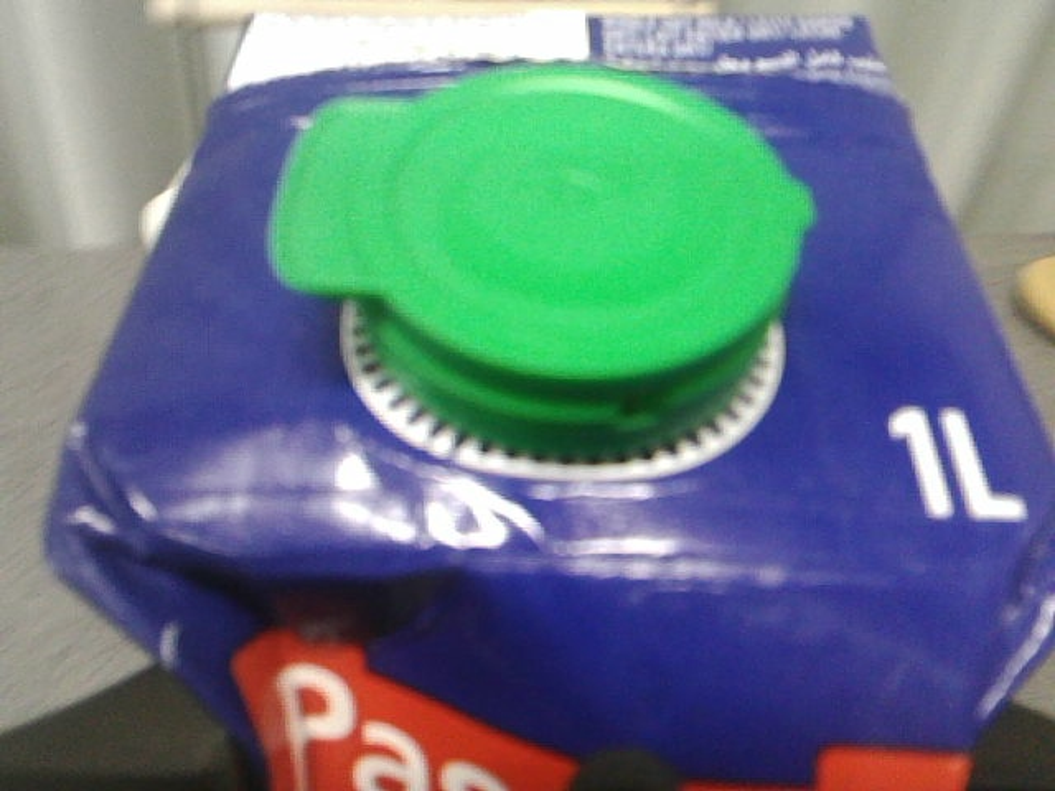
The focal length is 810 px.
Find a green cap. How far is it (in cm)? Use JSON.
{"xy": [562, 243], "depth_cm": 5.8}
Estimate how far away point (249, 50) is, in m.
0.09
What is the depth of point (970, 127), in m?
0.57
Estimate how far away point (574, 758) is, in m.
0.06
